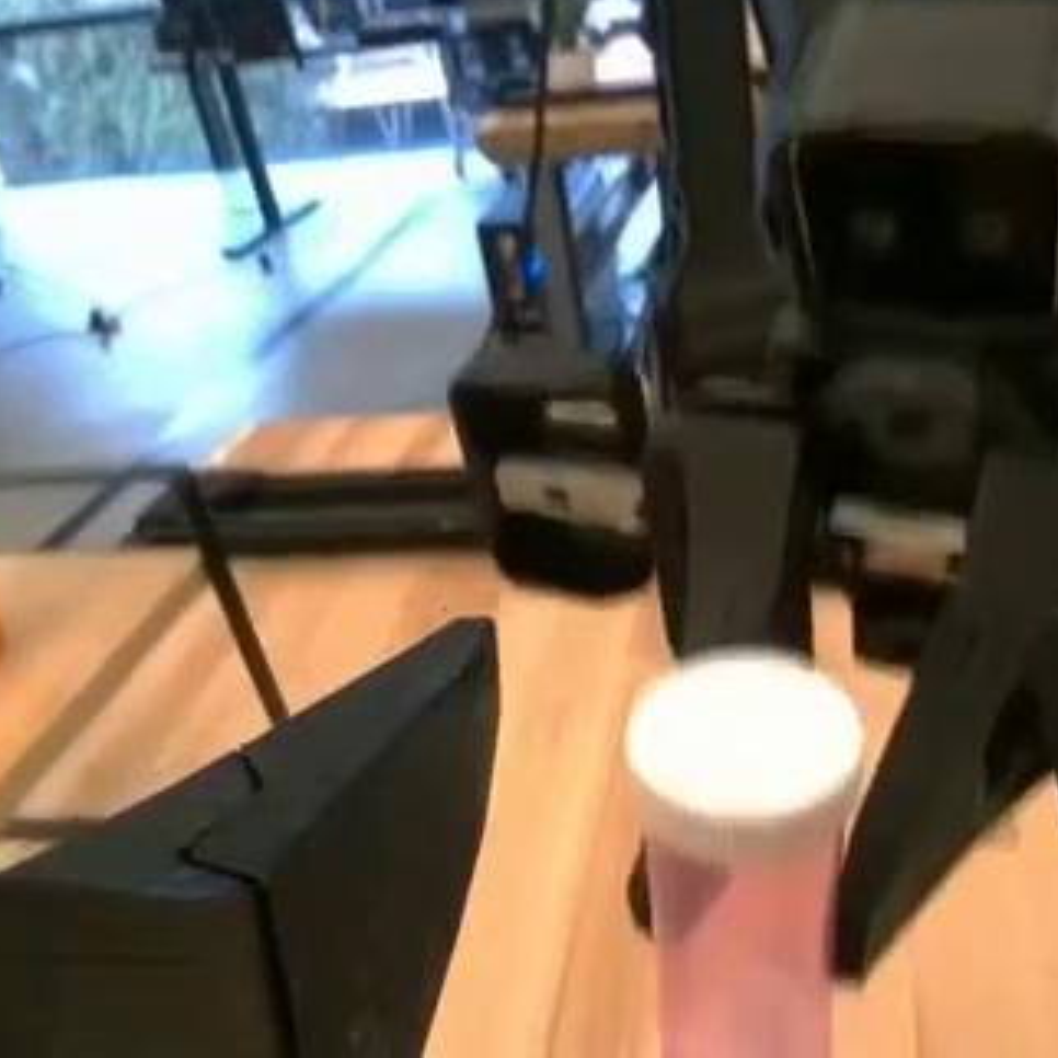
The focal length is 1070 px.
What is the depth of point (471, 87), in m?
4.027
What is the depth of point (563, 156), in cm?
182.9
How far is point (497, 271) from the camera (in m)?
2.624
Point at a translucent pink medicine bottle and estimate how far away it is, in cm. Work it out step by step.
Pixel: (740, 724)
Edge pixels: (648, 854), (839, 854)
Apparent size = 839 - 648 = 191 px
Physical size ~ 2.1 cm
Distance from the camera = focal length * physical size / apparent size = 1070 * 2.1 / 191 = 11.8 cm
